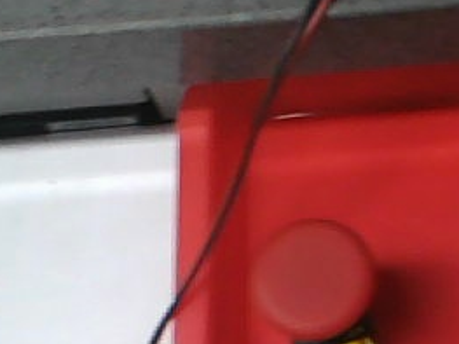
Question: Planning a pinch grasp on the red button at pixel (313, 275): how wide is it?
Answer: 37 mm.

